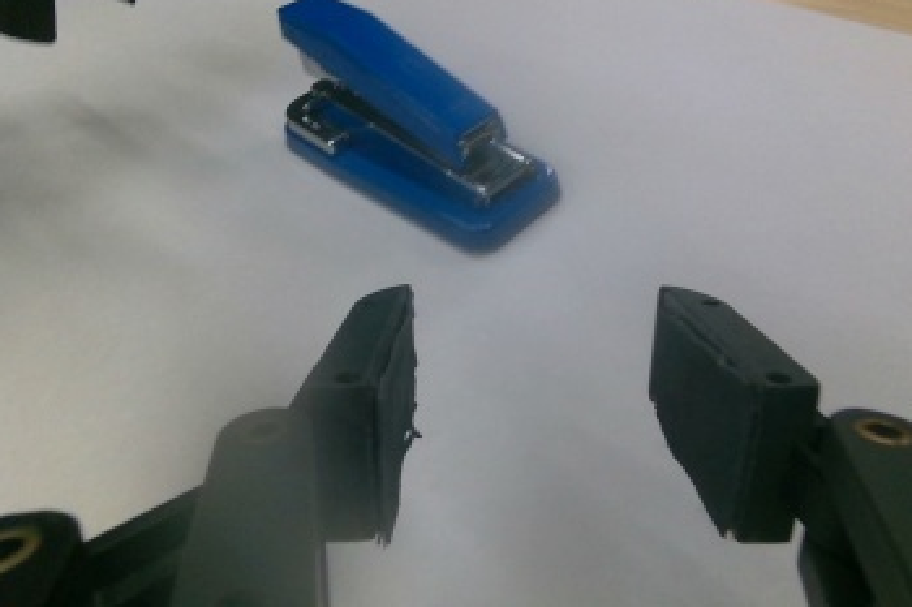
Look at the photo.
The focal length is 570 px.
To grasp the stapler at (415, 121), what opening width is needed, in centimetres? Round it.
About 6 cm.

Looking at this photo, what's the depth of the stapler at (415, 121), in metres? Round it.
I'd estimate 0.20 m.

